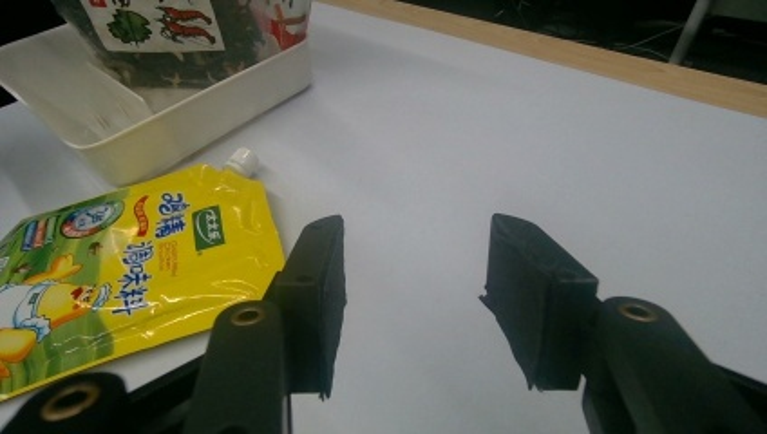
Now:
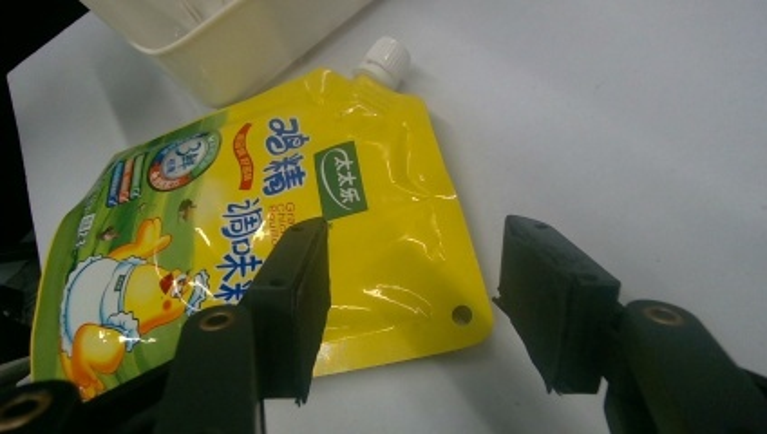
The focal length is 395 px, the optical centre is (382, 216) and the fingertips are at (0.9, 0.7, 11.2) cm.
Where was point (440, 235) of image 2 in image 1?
[266, 254]
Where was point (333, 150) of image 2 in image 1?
[205, 210]
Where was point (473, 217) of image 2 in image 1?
[288, 246]
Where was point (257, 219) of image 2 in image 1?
[149, 252]
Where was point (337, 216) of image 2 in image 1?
[205, 247]
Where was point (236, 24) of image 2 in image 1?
[143, 134]
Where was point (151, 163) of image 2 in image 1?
[63, 221]
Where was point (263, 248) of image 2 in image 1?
[152, 269]
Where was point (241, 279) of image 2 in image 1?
[135, 287]
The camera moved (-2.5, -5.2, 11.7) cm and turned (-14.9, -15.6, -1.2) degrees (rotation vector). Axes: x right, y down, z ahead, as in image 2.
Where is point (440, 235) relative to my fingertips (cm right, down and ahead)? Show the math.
In image 1: (266, 254)
Lens distortion: small
Corrected for the turn = (266, 254) rotated by (14.9, 15.6, 1.2) degrees = (377, 149)
Shift in y = 149 - 235 = -86 px
Pixels from centre = 149 - 216 = -67 px
Depth = (focal length * move down - pixels from centre * move ahead) / shift = (395 * (-5.2) - (-67) * 11.7) / (-86) = (-2054 - (-783.9)) / (-86) = -1270.1 / (-86) = 14.8 cm
Right of the camera = (x - centre x) * depth / focal length = (440 - 382) * 14.8 / 395 = 2.2 cm
Down from the camera = (y - centre y) * depth / focal length = (235 - 216) * 14.8 / 395 = 0.7 cm
From the fingertips = (right, down, depth) - fingertips = (2.2, 0.7, 14.8) - (0.9, 0.7, 11.2) = (1.3, 0.0, 3.6) cm
Between the fingers? no
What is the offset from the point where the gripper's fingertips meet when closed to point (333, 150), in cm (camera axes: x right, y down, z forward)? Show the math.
In image 1: (205, 210)
Lens distortion: small
Corrected for the turn = (205, 210) rotated by (14.9, 15.6, 1.2) degrees = (320, 106)
Shift in y = 106 - 150 = -44 px
Pixels from centre = 106 - 216 = -110 px
Depth = (focal length * move down - pixels from centre * move ahead) / shift = (395 * (-5.2) - (-110) * 11.7) / (-44) = (-2054 - (-1287)) / (-44) = -767 / (-44) = 17.4 cm
Right of the camera = (x - centre x) * depth / focal length = (333 - 382) * 17.4 / 395 = -2.2 cm
Down from the camera = (y - centre y) * depth / focal length = (150 - 216) * 17.4 / 395 = -2.9 cm
From the fingertips = (right, down, depth) - fingertips = (-2.2, -2.9, 17.4) - (0.9, 0.7, 11.2) = (-3.1, -3.6, 6.2) cm
Between the fingers? no
